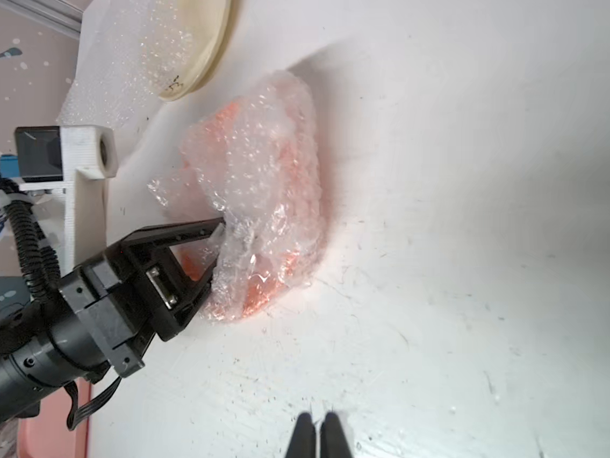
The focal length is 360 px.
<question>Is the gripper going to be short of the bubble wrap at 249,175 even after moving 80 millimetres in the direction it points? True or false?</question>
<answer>True.</answer>
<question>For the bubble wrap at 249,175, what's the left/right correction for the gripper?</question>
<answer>4.1 centimetres left.</answer>
